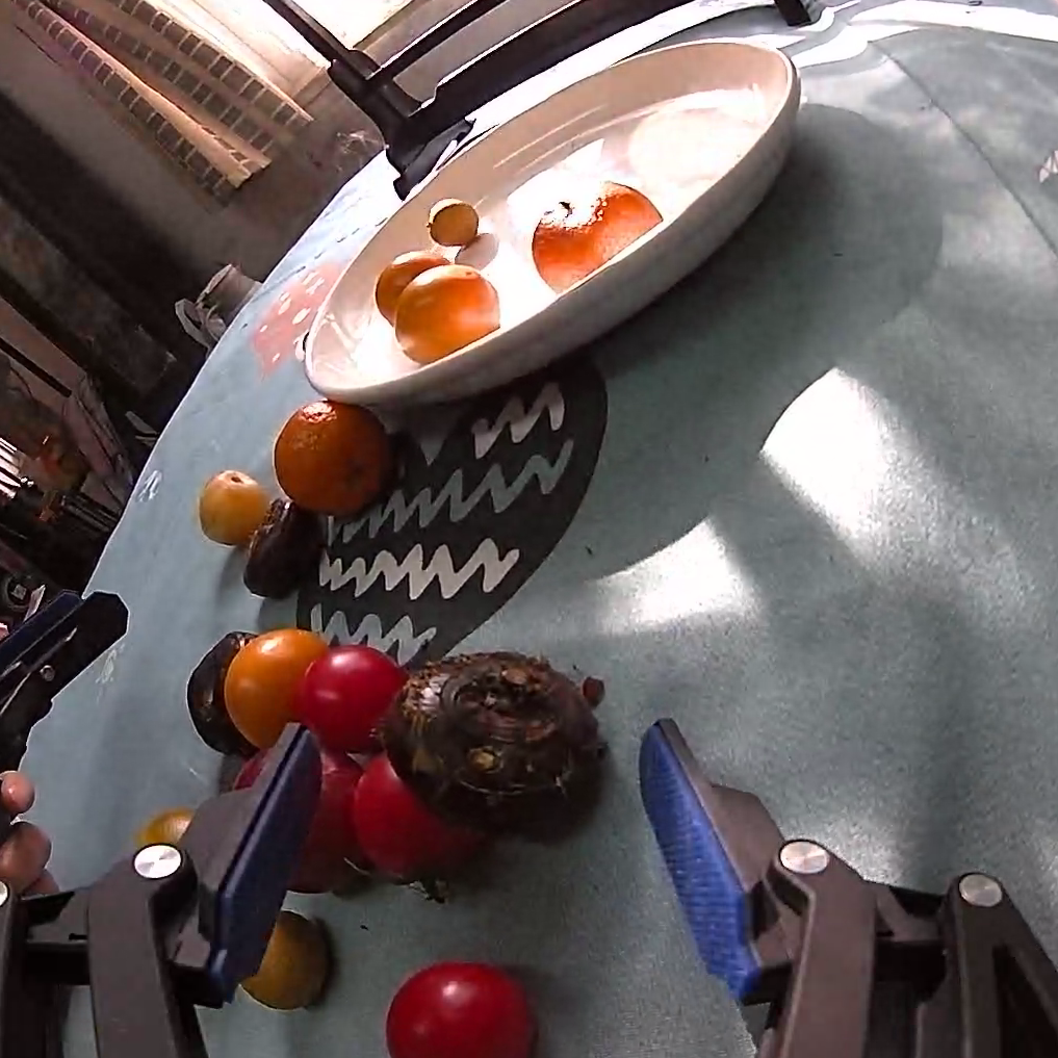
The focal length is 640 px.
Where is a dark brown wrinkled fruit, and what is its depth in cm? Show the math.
Position in the image: (495, 740)
Edge pixels: (382, 733), (601, 751)
Apparent size = √((601 − 382)² + (751 − 733)²) = 220 px
True size ≈ 4.4 cm
Distance from the camera = focal length × true size / apparent size = 640 × 4.4 / 220 = 12.8 cm
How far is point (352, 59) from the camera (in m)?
0.424
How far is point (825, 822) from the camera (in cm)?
9.1
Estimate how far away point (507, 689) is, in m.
0.125
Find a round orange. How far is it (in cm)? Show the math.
Position in the image: (334, 458)
Edge pixels: (323, 513), (343, 403)
Apparent size = √((343 − 323)² + (513 − 403)²) = 112 px
True size ≈ 4.3 cm
Distance from the camera = focal length × true size / apparent size = 640 × 4.3 / 112 = 24.6 cm
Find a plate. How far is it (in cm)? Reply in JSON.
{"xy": [692, 125], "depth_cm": 23.3}
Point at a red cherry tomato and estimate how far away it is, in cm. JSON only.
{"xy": [461, 1022], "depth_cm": 9.4}
